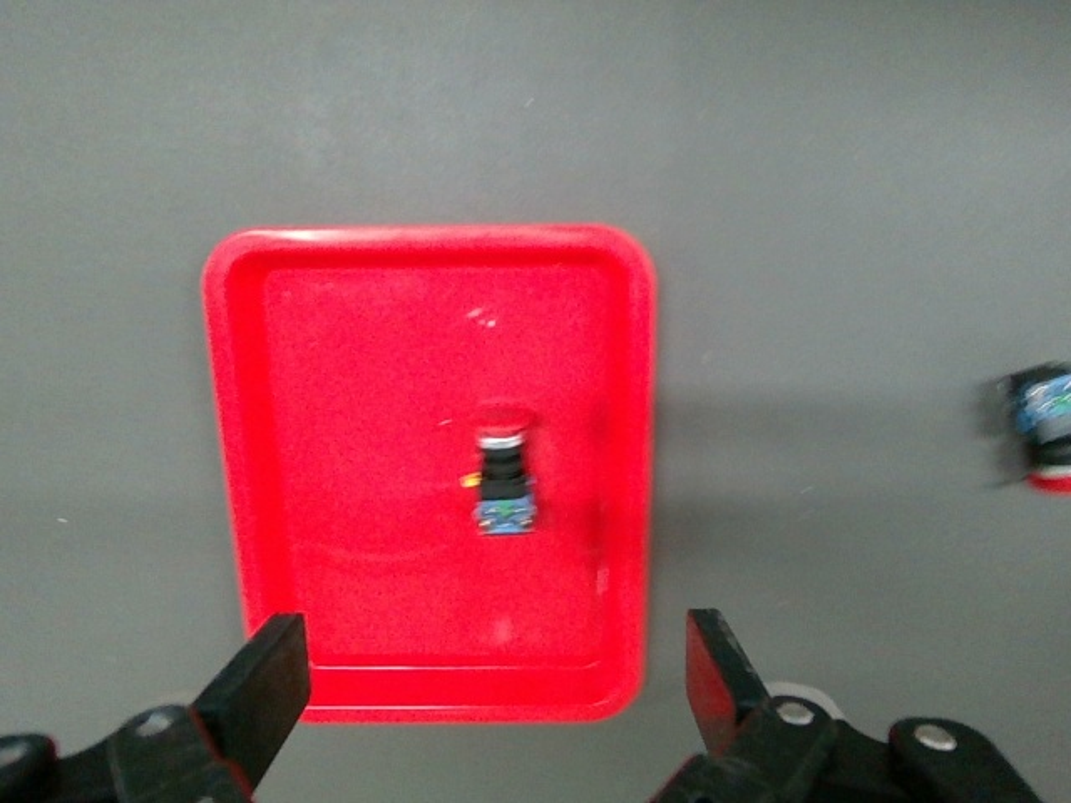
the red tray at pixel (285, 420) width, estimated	0.27 m.
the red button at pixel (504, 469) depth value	0.40 m.
